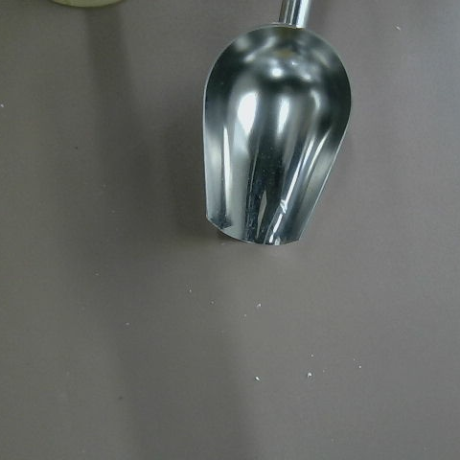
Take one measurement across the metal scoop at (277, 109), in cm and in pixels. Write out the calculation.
Real size ≈ 14.8 cm
Edge pixels: (277, 23), (277, 243)
Size in pixels = 243 - 23 = 220 px
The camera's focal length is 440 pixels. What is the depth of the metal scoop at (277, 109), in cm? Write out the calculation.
Depth = focal length × real size / size in pixels = 440 × 14.8 / 220 = 29.6 cm
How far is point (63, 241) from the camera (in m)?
0.34
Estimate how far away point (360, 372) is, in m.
0.33
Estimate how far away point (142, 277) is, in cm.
33.7
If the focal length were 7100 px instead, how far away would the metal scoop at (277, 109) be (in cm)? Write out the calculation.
Depth = focal length × real size / size in pixels = 7100 × 14.8 / 220 = 477.6 cm
